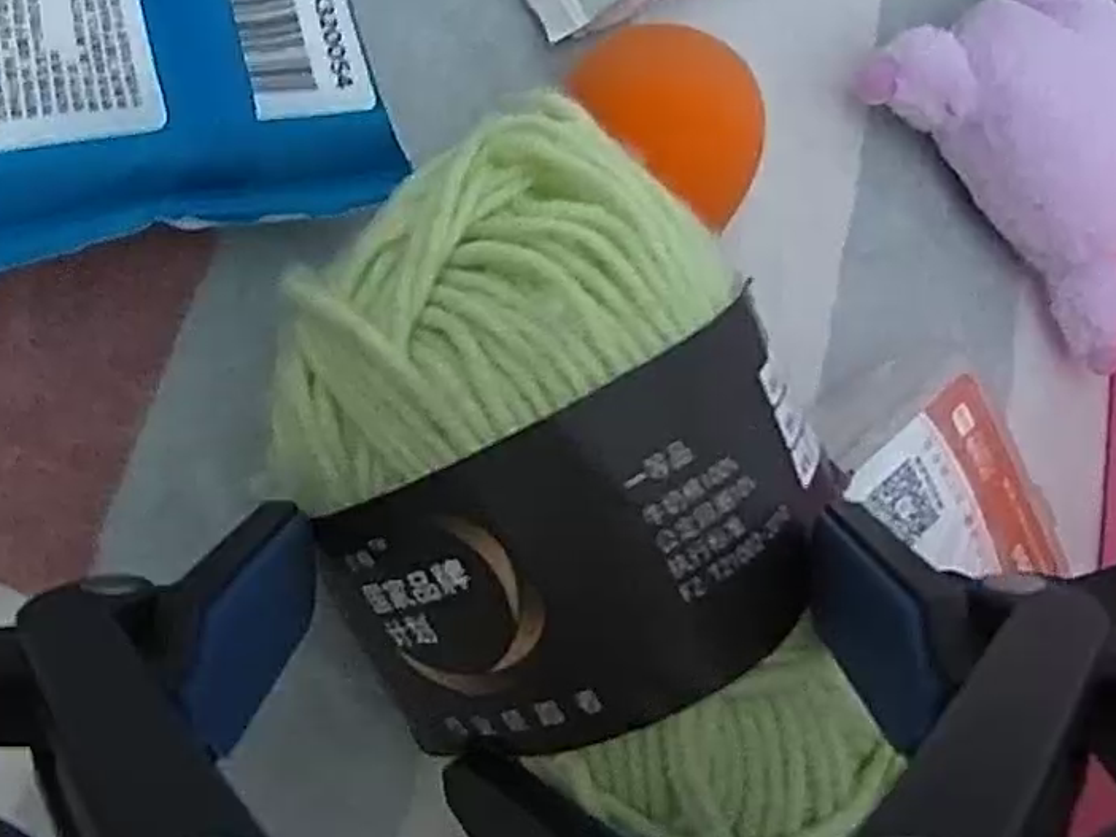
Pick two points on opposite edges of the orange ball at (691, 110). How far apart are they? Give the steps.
Actual span ≈ 3.7 cm
Endpoints: (611, 33), (755, 172)
Apparent span = √((755 - 611)² + (172 - 33)²) = 200 px
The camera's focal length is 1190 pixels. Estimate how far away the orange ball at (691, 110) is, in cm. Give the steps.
Depth = focal length · actual span / apparent span = 1190 · 3.7 / 200 = 22.0 cm
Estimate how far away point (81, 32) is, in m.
0.167
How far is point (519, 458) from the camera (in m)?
0.135
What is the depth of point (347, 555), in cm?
14.5
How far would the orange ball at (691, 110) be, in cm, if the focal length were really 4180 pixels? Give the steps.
Depth = focal length · actual span / apparent span = 4180 · 3.7 / 200 = 77.3 cm
